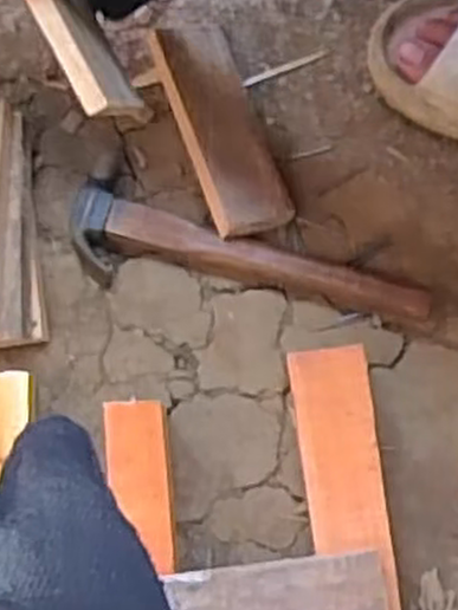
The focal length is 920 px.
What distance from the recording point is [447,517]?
26.15 inches

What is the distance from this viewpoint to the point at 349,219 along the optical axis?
2.360 ft

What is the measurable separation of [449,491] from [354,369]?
11.7 centimetres

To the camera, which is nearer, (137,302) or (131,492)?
(131,492)

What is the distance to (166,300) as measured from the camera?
2.330ft

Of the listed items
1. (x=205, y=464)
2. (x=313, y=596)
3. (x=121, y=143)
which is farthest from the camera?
(x=121, y=143)

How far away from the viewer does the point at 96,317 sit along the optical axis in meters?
0.71

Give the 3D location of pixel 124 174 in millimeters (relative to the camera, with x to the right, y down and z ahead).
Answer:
(-83, -104, 741)

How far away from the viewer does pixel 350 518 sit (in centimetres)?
62.5

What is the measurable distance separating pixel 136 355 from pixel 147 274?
0.208 feet

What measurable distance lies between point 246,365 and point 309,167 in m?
0.17

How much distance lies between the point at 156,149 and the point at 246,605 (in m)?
0.36

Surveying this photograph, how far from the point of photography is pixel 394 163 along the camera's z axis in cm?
73.1

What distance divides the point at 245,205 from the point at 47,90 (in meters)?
0.20

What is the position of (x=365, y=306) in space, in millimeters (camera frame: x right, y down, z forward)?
(103, 1, 693)

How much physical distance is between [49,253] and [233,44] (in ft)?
0.75

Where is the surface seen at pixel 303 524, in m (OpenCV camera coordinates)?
(0.054, 0.160, 0.666)

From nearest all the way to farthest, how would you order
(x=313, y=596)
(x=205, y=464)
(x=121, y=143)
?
(x=313, y=596) → (x=205, y=464) → (x=121, y=143)

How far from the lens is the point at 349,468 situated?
633 millimetres

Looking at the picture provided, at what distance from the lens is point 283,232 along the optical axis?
71.4 centimetres

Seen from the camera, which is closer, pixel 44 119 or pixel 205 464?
pixel 205 464

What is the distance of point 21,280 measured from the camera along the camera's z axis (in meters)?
0.69

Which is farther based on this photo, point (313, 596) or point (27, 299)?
point (27, 299)
